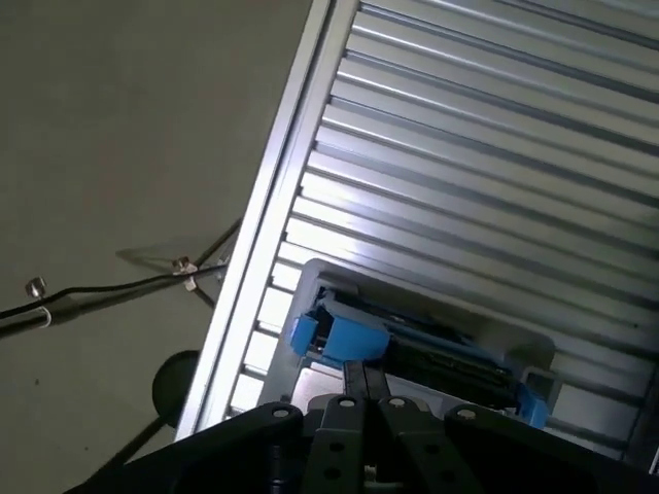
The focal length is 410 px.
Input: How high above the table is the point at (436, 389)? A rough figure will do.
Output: It's 6 in up.
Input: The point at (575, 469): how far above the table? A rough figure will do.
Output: It's 10 in up.
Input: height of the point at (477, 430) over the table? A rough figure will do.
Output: Its height is 9 in.
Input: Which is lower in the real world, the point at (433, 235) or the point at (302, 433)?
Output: The point at (433, 235) is lower.
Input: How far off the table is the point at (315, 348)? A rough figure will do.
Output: Its height is 6 in.
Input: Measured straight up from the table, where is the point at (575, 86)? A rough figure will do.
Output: It's 0 in up.
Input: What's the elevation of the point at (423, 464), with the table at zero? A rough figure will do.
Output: It's 10 in up.
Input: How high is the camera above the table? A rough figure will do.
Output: The camera is at 13 in.
